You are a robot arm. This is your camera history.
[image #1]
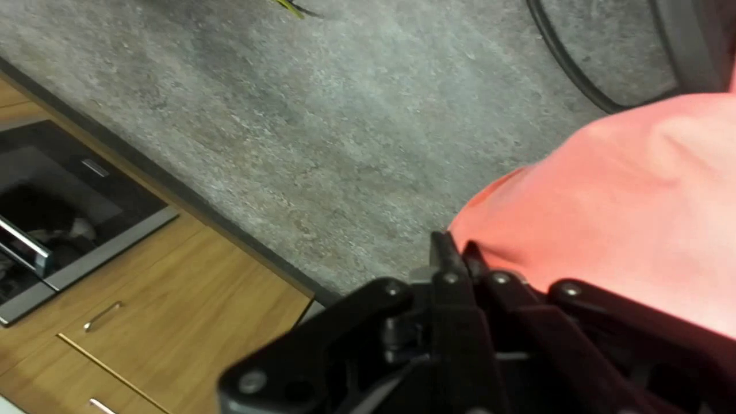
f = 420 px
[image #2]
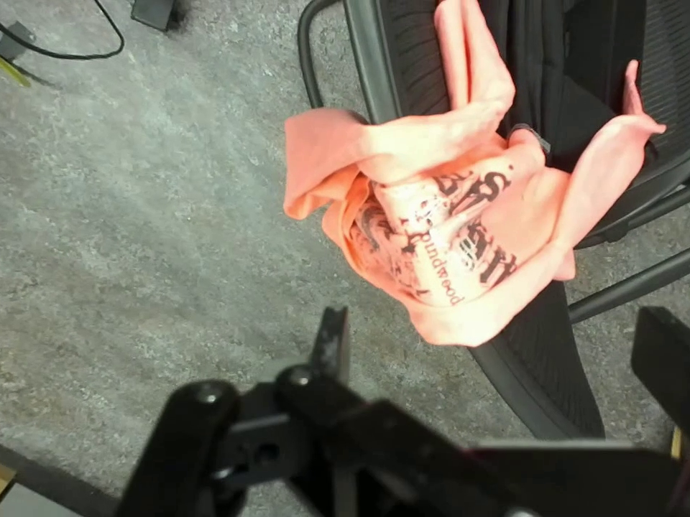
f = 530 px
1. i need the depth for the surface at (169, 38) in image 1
141 cm.
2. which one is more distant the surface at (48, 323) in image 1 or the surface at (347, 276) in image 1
The surface at (347, 276) in image 1.
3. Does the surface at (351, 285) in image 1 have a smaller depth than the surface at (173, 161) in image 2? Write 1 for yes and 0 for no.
0
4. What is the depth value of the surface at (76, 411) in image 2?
150 cm.
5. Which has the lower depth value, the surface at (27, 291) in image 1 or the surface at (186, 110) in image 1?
The surface at (27, 291) in image 1.
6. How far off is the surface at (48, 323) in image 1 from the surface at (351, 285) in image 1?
97 cm.
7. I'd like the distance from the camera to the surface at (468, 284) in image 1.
12 cm.
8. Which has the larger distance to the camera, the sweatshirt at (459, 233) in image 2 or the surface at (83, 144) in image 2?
The surface at (83, 144) in image 2.
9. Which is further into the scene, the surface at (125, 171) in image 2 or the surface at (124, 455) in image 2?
The surface at (124, 455) in image 2.
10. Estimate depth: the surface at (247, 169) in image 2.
131 cm.
